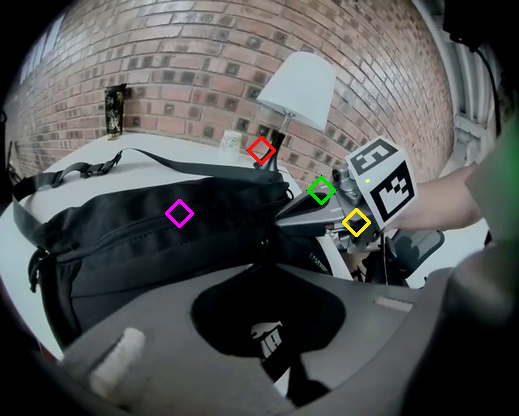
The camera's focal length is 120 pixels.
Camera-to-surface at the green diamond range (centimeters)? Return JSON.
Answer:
{"estimate_cm": 18.1}
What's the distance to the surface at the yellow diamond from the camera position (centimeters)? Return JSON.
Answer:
{"estimate_cm": 12.2}
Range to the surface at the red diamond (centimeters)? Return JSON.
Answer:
{"estimate_cm": 48.0}
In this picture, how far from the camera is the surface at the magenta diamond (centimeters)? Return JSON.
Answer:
{"estimate_cm": 10.0}
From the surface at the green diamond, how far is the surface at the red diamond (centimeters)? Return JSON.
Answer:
{"estimate_cm": 37.3}
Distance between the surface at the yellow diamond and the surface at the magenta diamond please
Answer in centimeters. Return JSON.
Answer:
{"estimate_cm": 19.0}
